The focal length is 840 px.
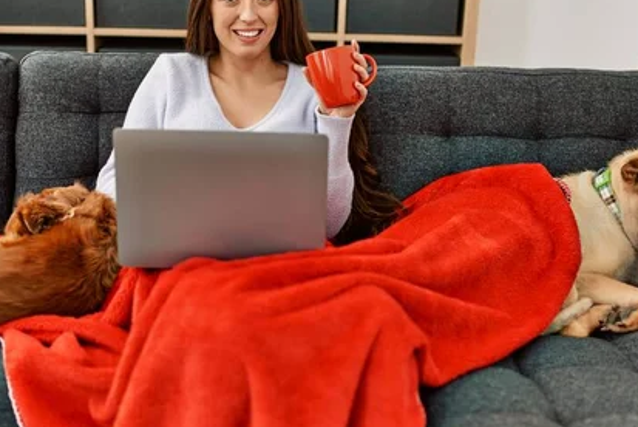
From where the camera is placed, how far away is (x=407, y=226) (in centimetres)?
178

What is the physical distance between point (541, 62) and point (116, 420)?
2813mm

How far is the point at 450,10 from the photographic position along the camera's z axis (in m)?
3.09

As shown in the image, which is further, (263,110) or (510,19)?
(510,19)

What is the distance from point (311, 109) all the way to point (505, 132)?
19.8 inches

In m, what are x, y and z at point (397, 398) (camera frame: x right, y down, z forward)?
(0.13, 0.29, 1.34)

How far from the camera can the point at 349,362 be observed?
1342 mm

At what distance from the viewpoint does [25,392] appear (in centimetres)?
139

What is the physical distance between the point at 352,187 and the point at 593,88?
0.68m

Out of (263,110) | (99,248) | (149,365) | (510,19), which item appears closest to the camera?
(149,365)

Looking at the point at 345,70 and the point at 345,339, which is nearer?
the point at 345,339

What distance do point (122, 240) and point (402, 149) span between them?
833mm

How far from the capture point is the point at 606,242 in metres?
1.87

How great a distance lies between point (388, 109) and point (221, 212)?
0.73m

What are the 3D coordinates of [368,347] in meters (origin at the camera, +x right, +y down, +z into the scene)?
(0.08, 0.22, 1.36)

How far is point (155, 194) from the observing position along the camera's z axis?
1.41m

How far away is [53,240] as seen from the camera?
1.60 meters

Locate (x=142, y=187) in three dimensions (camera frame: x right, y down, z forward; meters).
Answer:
(-0.30, -0.04, 1.40)

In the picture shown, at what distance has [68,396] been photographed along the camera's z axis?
1.38m

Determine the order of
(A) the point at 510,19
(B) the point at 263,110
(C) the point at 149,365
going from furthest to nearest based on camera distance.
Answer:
(A) the point at 510,19, (B) the point at 263,110, (C) the point at 149,365

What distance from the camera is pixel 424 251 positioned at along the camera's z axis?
1602 mm

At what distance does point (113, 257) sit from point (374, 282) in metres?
0.54

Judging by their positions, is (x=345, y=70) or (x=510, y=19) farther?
(x=510, y=19)
